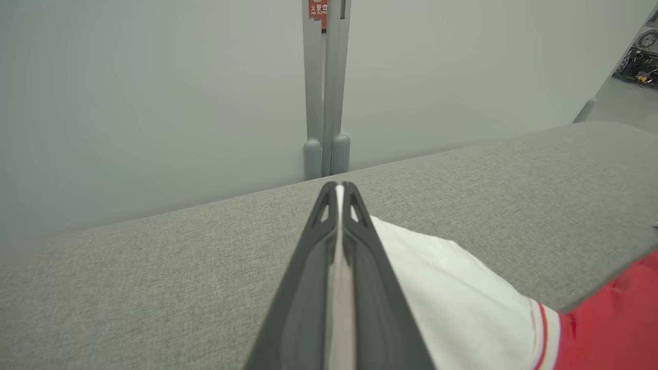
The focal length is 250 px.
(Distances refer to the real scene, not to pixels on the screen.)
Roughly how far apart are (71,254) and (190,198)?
0.361 metres

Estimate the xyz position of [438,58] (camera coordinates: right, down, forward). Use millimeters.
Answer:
(224, -240, 503)

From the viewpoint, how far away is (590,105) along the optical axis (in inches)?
29.74

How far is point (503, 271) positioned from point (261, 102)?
42.5cm

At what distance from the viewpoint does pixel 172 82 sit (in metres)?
0.392

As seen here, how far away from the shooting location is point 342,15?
40.4 centimetres

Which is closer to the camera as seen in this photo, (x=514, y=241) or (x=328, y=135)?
(x=514, y=241)

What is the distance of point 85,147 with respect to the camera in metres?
0.412

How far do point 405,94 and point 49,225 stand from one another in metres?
0.779

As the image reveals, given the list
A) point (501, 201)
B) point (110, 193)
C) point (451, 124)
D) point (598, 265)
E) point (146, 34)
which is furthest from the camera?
point (451, 124)

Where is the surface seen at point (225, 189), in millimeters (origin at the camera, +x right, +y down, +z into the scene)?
(-229, 30, 558)

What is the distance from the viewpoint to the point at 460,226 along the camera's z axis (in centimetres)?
21.9

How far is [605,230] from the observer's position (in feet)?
0.719

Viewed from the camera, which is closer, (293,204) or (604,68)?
(293,204)

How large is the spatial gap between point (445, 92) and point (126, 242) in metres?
0.615

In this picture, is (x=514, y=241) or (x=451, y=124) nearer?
(x=514, y=241)

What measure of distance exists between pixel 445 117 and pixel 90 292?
677 millimetres

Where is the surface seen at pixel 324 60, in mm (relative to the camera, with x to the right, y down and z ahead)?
(-8, -206, 441)

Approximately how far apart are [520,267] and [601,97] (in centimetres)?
97.2

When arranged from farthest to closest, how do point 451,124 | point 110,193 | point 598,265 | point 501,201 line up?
1. point 451,124
2. point 110,193
3. point 501,201
4. point 598,265

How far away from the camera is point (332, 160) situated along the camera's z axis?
0.597 m

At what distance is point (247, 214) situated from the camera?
23.0cm

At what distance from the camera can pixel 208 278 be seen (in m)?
0.177
